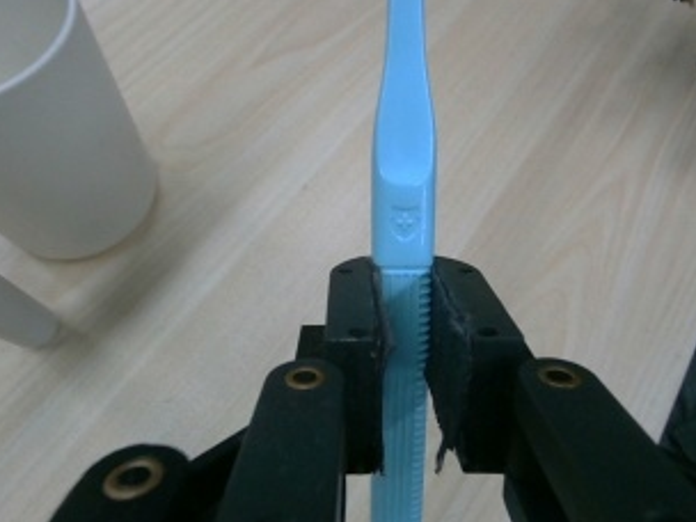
- Tell me which of the blue toothbrush at pixel column 401, row 161 and the spot at pixel column 204, row 49 is more distant from the lens.
a) the spot at pixel column 204, row 49
b) the blue toothbrush at pixel column 401, row 161
- a
- From where this photo was taken, how far away is the spot at pixel column 399, row 252?
a) 9.2 cm
b) 5.0 cm
- a
- If I'm looking through this camera, how far away is the spot at pixel column 580, row 131?
a) 13.4 cm
b) 26.7 cm
c) 6.7 cm
d) 3.3 cm
- b
